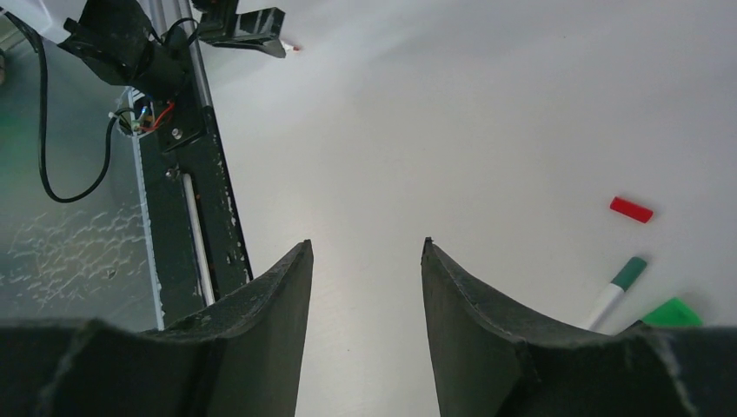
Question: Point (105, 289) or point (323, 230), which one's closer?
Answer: Point (323, 230)

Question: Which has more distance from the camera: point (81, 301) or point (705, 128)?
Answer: Point (81, 301)

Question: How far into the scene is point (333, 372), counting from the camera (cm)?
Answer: 36.7cm

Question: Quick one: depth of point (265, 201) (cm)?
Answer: 44.1cm

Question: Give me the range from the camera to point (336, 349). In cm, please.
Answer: 37.2cm

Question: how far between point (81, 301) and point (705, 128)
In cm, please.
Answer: 71.5cm

